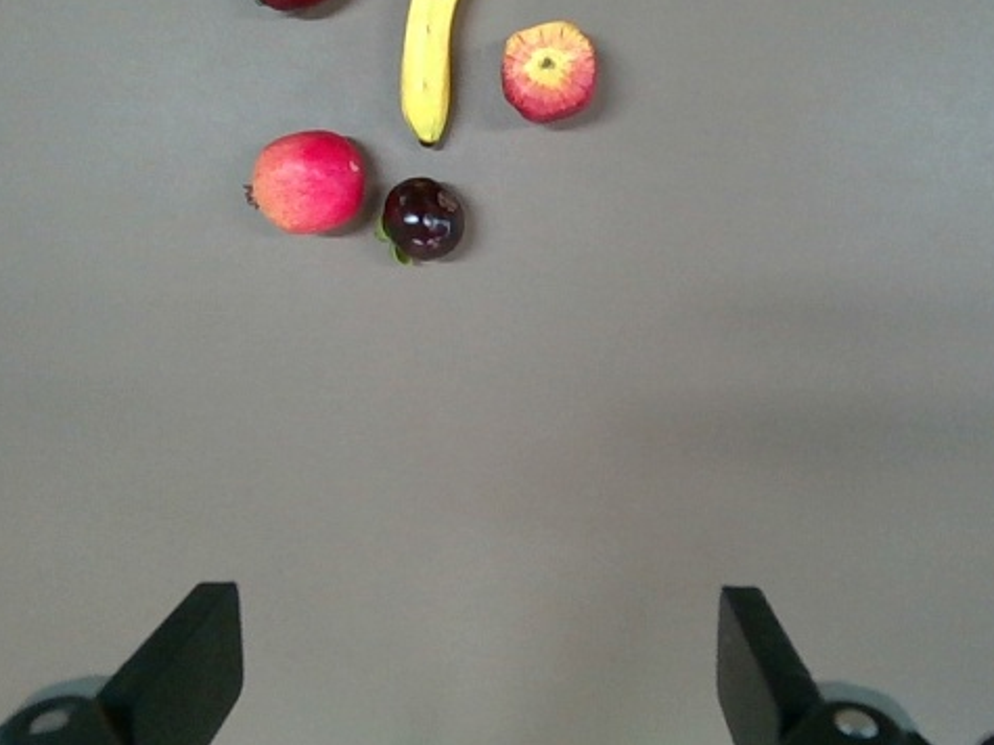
[INFO] camera-to-dark round fruit at pixel <423, 212> distance (centimeters): 58.0
[INFO] the dark round fruit at pixel <423, 212> in-plane fingertip correction (centimeters; positive means right and down): -6.6, -10.3
